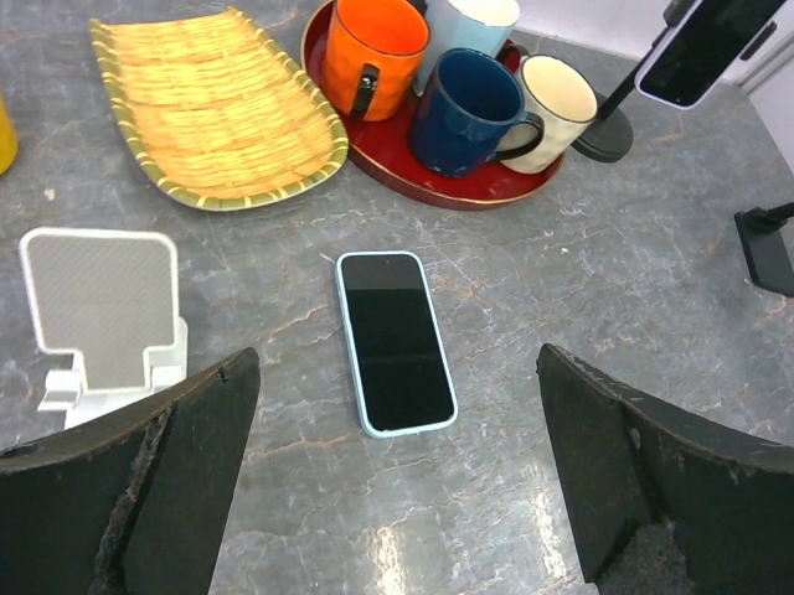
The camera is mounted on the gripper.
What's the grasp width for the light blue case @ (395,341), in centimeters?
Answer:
7.7
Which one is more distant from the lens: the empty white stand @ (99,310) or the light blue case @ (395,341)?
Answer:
light blue case
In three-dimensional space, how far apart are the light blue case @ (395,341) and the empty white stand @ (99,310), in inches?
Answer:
8.0
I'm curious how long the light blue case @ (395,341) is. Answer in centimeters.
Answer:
14.9
